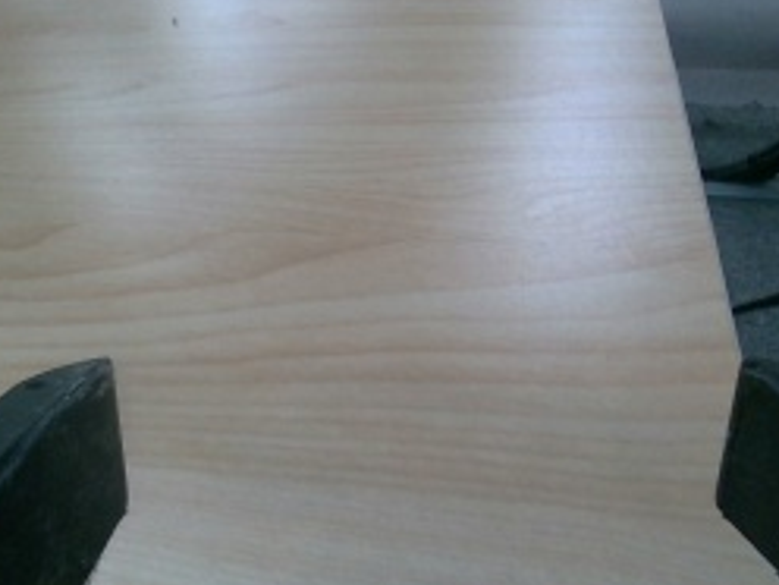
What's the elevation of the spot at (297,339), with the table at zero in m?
~0.000 metres.
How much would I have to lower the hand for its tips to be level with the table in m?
~0.042 metres.
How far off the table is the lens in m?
~0.131 metres.
